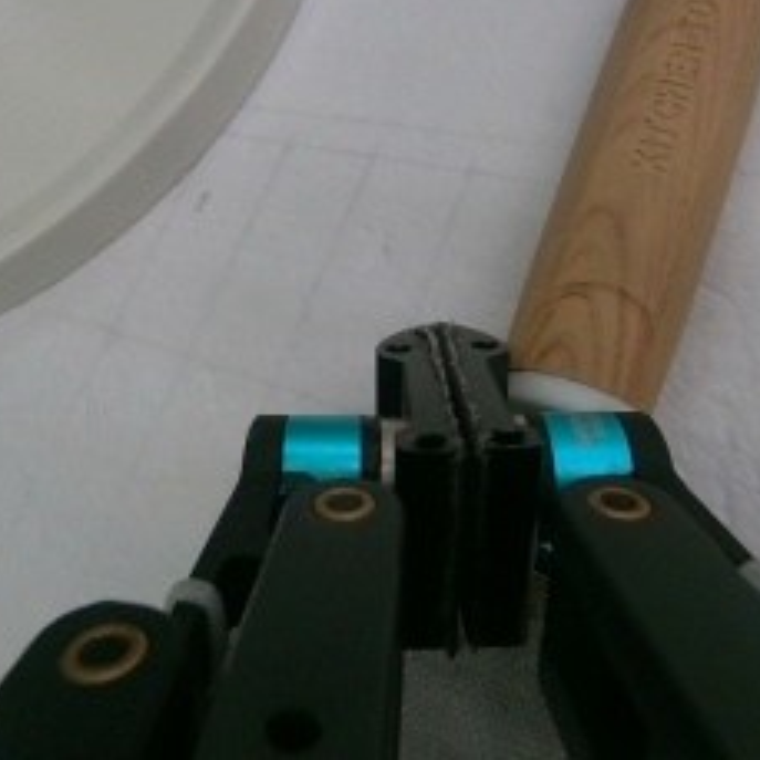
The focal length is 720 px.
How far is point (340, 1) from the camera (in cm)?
15.4
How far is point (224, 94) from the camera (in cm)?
14.7
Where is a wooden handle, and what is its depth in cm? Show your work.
Pixel: (658, 180)
Endpoints: (575, 141), (723, 190)
Size in the image = sqrt((723 - 575)**2 + (190 - 141)**2) = 156 px
True size ~ 2.3 cm
Distance from the camera = focal length * true size / size in the image = 720 * 2.3 / 156 = 10.6 cm
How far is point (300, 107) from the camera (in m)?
0.147
